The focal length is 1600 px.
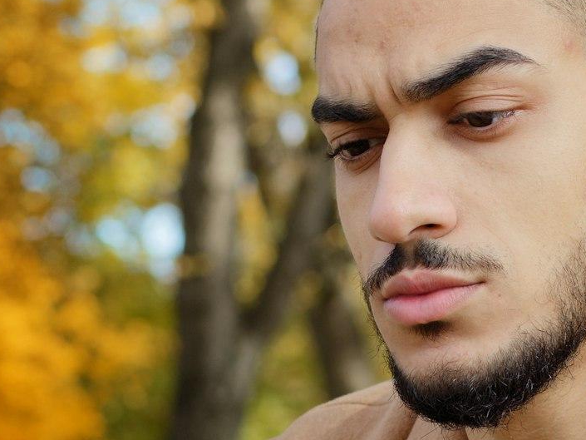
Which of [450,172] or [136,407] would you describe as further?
[136,407]

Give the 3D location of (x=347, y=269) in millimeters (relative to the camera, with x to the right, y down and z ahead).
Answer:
(511, 463, 14857)

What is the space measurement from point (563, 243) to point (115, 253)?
85.4 ft

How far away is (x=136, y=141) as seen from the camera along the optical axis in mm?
19207

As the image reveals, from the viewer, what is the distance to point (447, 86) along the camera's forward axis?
2.12m

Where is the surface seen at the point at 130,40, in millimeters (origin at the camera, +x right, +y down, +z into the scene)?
(-1496, -1658, 15048)

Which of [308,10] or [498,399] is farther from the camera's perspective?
[308,10]

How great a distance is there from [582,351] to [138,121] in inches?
645

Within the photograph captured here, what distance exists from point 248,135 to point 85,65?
2.80m

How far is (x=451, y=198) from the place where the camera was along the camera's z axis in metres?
2.11

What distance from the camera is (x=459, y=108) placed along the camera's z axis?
2134 mm

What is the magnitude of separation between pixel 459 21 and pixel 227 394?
8.84 metres

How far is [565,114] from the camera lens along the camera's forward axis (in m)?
2.15

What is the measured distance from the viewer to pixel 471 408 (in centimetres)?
212

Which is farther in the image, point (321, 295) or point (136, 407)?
point (136, 407)

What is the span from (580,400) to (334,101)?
541 mm

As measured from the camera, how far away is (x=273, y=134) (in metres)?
15.7

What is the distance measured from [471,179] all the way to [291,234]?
9582 millimetres

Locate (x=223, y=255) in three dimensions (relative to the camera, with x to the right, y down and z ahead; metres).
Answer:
(-0.47, 0.24, 10.86)

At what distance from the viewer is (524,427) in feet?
7.35

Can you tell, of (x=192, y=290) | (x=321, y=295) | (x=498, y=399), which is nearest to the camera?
(x=498, y=399)

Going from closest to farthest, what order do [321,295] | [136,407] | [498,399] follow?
[498,399], [321,295], [136,407]

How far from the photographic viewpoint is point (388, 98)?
2.17 m
